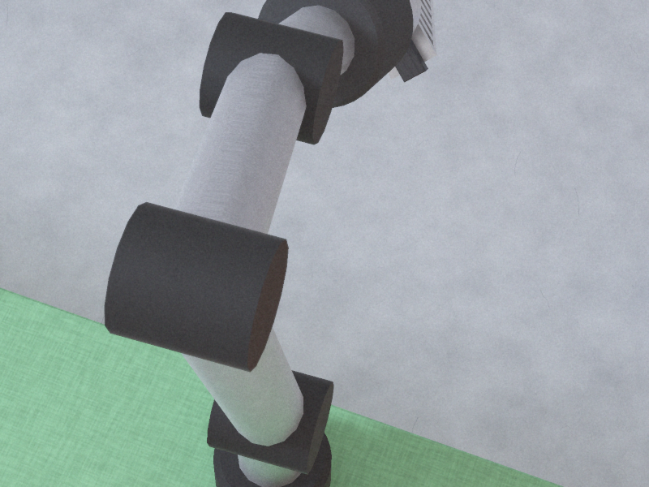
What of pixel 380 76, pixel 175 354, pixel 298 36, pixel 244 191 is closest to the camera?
pixel 244 191

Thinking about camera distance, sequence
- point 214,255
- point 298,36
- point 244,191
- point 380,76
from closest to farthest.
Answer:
point 214,255 → point 244,191 → point 298,36 → point 380,76

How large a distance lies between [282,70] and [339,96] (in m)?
0.107

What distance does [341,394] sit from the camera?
1.805 meters

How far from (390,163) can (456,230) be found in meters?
0.110

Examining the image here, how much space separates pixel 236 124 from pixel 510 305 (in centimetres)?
113.7

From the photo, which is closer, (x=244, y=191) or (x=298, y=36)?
(x=244, y=191)

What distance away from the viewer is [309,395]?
3.075 ft

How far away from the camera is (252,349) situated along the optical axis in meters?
0.658

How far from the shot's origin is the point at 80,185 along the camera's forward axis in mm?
1926

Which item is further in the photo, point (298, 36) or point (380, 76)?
point (380, 76)

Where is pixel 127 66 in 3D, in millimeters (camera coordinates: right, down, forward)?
(-225, -203, 2005)

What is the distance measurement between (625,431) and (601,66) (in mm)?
455

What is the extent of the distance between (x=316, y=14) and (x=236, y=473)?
10.96 inches

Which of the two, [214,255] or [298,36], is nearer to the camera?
[214,255]

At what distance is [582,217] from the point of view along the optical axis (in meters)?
1.913

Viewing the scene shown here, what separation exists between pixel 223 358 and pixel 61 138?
52.53 inches

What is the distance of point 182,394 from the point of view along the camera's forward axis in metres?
1.067

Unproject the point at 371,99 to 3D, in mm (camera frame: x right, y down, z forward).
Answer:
(54, -163, 1987)

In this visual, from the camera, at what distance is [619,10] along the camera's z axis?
2.054 m

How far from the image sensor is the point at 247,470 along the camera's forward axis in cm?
99.2

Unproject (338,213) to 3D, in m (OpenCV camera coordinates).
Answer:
(0.015, -0.032, 1.912)

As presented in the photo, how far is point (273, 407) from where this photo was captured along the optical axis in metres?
0.846
